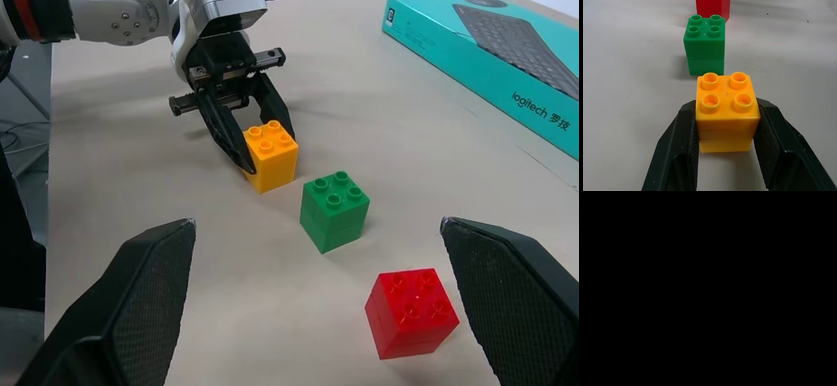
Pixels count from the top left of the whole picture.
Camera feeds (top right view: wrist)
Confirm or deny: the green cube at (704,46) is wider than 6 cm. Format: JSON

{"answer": false}

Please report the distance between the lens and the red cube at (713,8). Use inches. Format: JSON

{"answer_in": 6.4}

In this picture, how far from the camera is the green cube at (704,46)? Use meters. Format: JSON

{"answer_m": 0.117}

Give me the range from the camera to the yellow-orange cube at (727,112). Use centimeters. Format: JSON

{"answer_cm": 7.6}

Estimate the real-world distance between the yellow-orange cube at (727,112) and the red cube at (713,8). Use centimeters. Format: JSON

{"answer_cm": 13.1}

